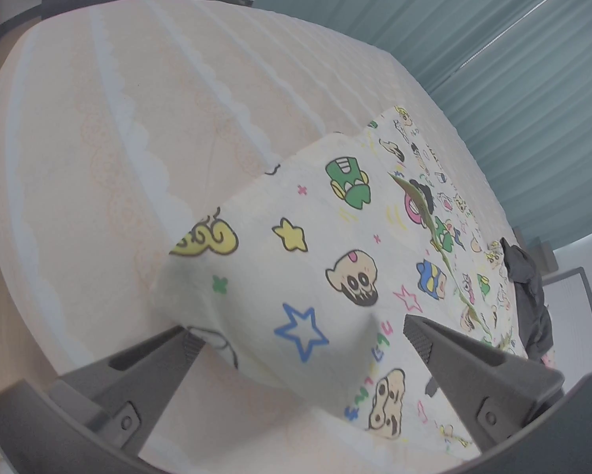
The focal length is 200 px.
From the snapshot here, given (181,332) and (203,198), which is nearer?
(181,332)

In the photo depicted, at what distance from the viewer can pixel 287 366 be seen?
93mm

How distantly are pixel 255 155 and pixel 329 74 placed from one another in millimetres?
240

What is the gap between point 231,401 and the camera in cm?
8.1

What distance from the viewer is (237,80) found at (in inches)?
5.96

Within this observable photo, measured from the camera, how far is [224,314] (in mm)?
89

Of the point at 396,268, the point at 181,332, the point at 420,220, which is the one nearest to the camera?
the point at 181,332

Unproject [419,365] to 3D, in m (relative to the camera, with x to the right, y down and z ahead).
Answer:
(0.091, 0.098, 0.125)

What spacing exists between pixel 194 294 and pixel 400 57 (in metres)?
1.653

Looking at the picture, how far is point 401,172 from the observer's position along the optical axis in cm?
21.4

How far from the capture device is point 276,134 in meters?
0.150

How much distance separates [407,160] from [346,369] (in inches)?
10.20

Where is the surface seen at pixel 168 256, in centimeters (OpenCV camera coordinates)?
(-5.8, 1.0, 8.6)

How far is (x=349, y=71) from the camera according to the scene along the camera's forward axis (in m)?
0.307

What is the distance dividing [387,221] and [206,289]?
0.489ft

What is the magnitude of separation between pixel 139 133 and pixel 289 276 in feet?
0.395

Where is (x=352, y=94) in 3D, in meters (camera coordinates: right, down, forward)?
(0.086, -0.220, 0.266)

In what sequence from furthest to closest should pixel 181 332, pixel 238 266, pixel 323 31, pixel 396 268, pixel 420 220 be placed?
pixel 323 31
pixel 420 220
pixel 396 268
pixel 238 266
pixel 181 332

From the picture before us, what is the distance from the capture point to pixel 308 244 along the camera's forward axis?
12.2 centimetres

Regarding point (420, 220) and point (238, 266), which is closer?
point (238, 266)

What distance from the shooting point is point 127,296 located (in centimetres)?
7.5

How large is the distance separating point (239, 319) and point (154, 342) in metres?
0.038

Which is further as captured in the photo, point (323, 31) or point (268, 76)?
point (323, 31)
